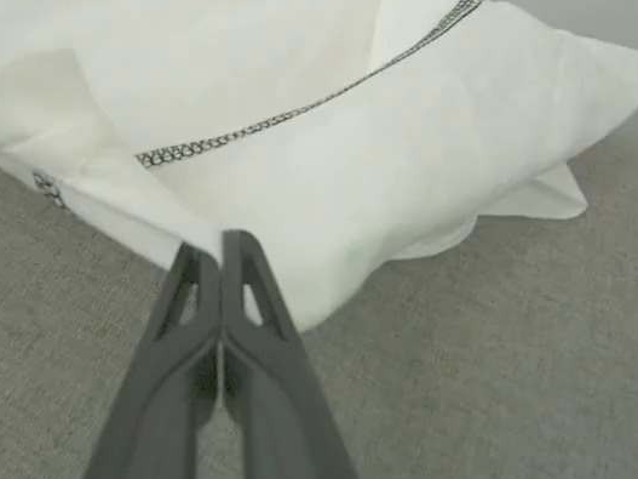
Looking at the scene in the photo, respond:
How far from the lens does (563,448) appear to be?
22.0 centimetres

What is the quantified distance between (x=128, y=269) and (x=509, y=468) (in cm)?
14.3

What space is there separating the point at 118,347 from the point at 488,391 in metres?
0.13

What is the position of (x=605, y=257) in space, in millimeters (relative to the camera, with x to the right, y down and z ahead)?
(119, 7, 274)

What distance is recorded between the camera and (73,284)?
20.4 centimetres

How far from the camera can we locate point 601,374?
241 mm

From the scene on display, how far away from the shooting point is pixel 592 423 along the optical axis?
228mm

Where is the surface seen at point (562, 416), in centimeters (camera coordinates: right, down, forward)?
(8.2, 6.0, 22.7)

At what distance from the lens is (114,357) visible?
19.5 centimetres

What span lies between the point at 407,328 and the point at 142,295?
0.10m

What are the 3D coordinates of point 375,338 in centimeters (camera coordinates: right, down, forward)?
(1.9, 3.5, 22.4)

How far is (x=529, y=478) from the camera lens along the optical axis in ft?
0.69

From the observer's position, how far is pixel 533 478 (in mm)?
212

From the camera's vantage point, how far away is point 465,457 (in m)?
0.21

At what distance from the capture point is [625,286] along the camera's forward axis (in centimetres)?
26.8

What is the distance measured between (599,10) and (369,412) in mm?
275
